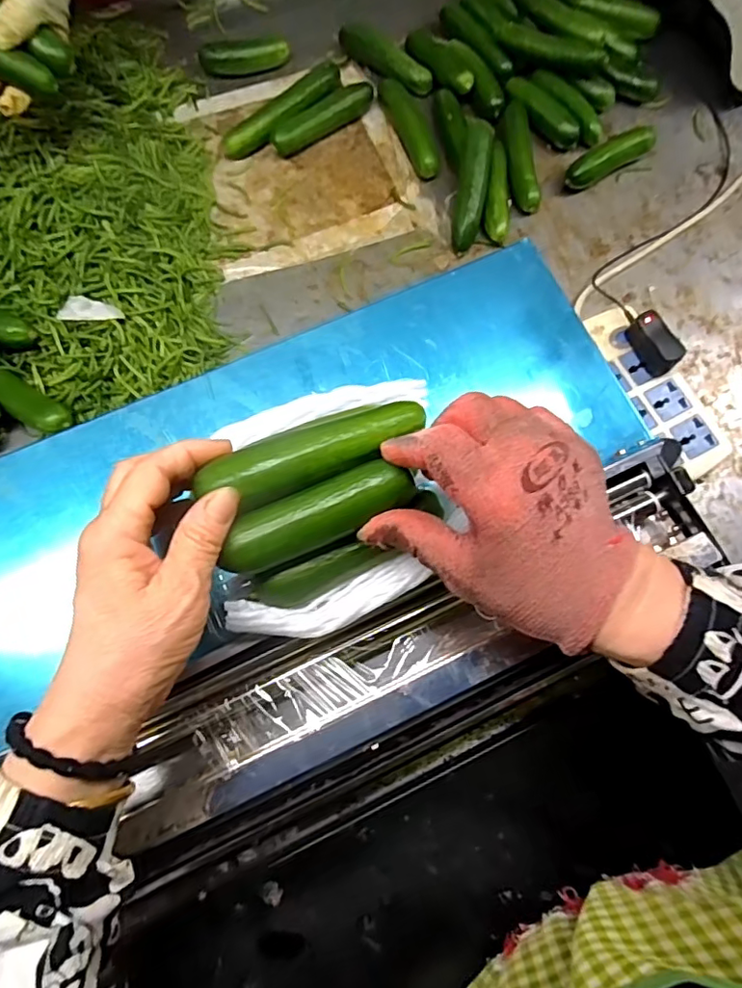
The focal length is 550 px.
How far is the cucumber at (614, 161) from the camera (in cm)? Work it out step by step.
Endpoints: (563, 184), (655, 131)
Physical span ≈ 11.7 cm
Apparent span = √((655 - 563)² + (184 - 131)²) = 106 px
Distance = focal length · physical span / apparent span = 550 · 11.7 / 106 = 60.7 cm
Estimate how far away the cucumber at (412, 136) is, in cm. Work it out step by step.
Endpoints: (382, 78), (434, 179)
Physical span ≈ 12.6 cm
Apparent span = √((434 - 382)² + (179 - 78)²) = 114 px
Distance = focal length · physical span / apparent span = 550 · 12.6 / 114 = 60.8 cm
